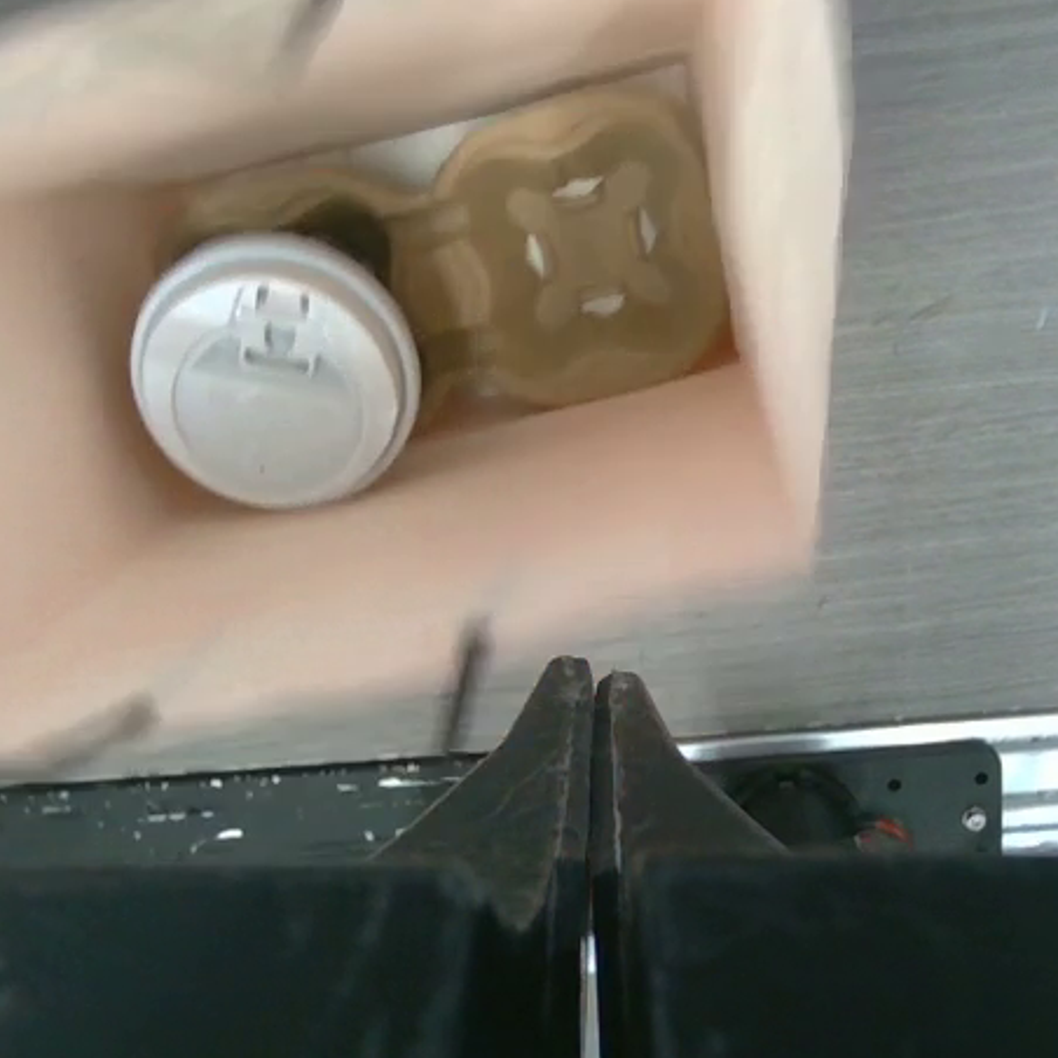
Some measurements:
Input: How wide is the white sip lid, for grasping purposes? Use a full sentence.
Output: Side to side, the width of the white sip lid is about 77 mm.
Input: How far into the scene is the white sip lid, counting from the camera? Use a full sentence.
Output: From the lens, the white sip lid is about 278 mm away.
